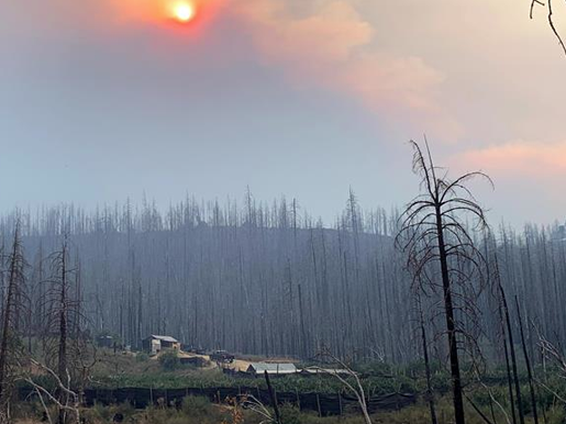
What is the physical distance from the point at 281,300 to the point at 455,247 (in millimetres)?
62839

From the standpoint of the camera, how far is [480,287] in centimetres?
998

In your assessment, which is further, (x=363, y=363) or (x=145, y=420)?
(x=363, y=363)

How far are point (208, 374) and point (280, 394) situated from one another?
14312 mm

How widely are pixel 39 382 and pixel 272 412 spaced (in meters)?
14.9

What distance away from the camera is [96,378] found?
36.5 meters

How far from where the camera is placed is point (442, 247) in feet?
35.7

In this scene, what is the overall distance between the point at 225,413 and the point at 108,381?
10.8 meters

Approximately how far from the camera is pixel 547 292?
56.7 m

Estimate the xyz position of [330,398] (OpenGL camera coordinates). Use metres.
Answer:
(2.27, -9.12, -30.41)

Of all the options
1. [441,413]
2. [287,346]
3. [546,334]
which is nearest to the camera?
[441,413]

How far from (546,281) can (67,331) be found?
4684 cm

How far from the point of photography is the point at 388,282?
6884 cm

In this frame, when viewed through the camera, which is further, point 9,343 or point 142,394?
point 142,394

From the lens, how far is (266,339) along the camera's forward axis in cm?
6404

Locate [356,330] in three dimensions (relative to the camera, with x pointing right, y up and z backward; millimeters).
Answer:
(7553, -12264, -64572)

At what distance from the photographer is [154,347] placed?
2119 inches

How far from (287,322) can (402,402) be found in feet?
123

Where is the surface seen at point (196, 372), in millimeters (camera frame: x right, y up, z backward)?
(-6435, -11882, -45049)

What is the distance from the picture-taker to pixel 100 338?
56193mm

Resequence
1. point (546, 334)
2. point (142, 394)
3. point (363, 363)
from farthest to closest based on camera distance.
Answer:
point (546, 334)
point (363, 363)
point (142, 394)

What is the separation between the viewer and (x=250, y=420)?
92.7ft

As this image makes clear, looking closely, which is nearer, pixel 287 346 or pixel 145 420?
pixel 145 420
